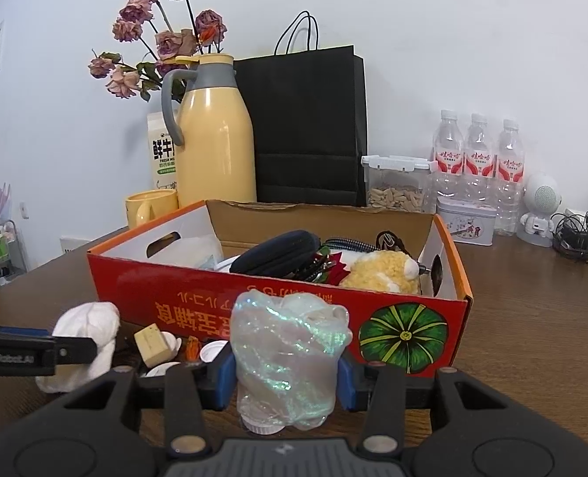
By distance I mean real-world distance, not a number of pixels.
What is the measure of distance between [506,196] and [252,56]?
23.83 inches

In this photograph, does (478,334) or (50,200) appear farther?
(50,200)

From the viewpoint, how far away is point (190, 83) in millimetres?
479

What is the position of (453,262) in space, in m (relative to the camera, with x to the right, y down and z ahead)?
(0.125, 0.016, 0.234)

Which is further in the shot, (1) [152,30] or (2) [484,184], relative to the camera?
(1) [152,30]

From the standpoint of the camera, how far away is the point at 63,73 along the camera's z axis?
2.918ft

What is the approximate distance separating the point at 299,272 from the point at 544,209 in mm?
527

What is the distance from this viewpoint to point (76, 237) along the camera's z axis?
1092 millimetres

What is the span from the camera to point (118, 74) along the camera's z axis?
525 mm

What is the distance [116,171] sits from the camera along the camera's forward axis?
2.986 ft

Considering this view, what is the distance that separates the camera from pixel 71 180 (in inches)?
39.86

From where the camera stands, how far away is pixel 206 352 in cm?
22.8

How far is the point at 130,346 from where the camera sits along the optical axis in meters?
0.245

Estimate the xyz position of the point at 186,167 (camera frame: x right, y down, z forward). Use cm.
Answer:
(-17.2, -11.8, 50.3)

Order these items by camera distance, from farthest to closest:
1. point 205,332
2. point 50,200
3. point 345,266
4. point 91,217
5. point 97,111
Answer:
1. point 50,200
2. point 91,217
3. point 97,111
4. point 345,266
5. point 205,332

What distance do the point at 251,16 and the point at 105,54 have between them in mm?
351

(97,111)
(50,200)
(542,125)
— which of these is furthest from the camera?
(50,200)

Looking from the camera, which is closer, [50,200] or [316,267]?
[316,267]

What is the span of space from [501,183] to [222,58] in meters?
0.535

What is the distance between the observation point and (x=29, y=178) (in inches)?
44.57

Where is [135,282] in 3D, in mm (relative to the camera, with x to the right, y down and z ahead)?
(-135, 35, 254)

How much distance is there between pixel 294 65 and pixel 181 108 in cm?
21.7

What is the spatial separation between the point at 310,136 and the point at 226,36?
36.9 cm
